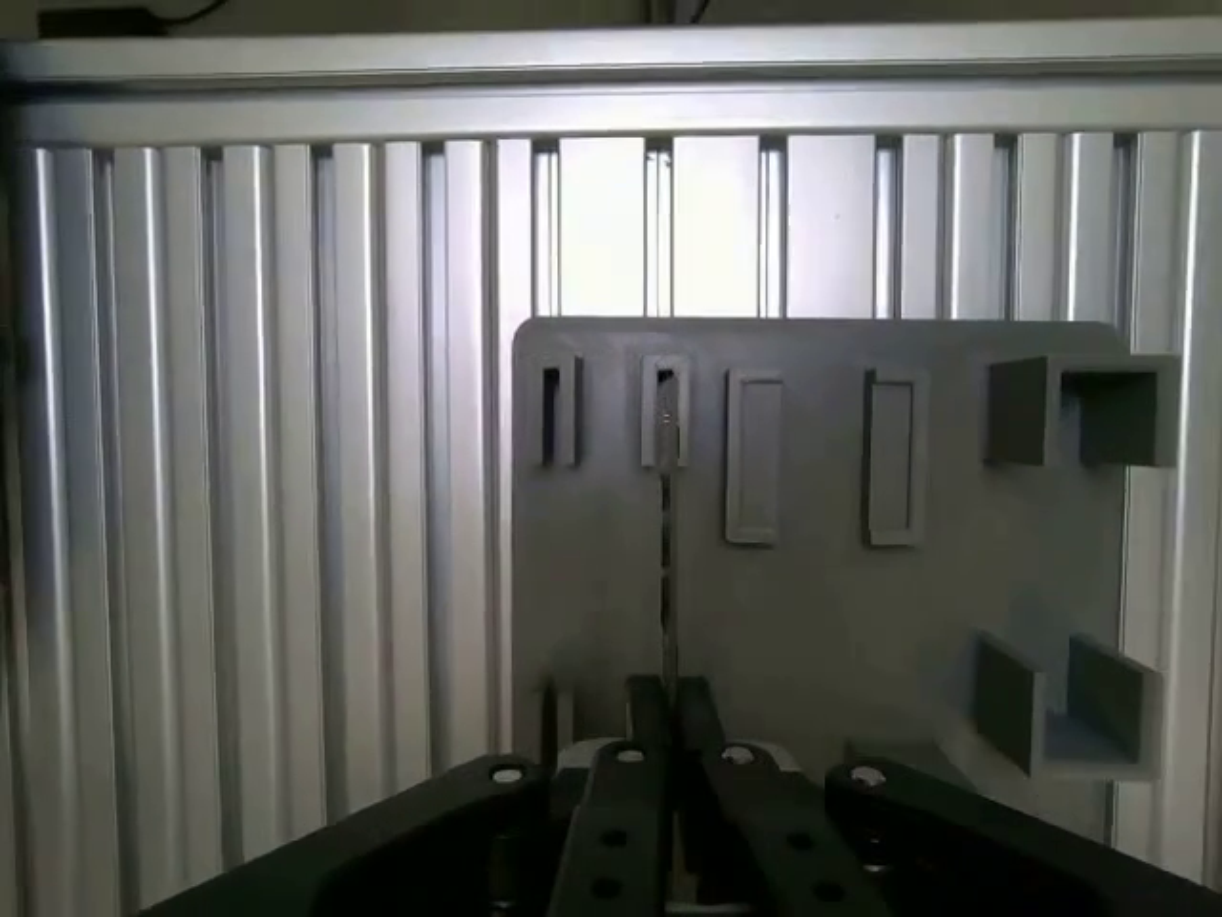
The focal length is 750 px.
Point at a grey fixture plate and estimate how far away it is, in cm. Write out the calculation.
Location: (842, 583)
Edges: (513, 572), (1118, 580)
Span in pixels = sqrt((1118 - 513)**2 + (580 - 572)**2) = 605 px
Real span ~ 20.8 cm
Depth = focal length * real span / span in pixels = 750 * 20.8 / 605 = 25.8 cm
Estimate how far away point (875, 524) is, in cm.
24.9
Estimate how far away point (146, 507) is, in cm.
27.2
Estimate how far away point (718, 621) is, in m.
0.259
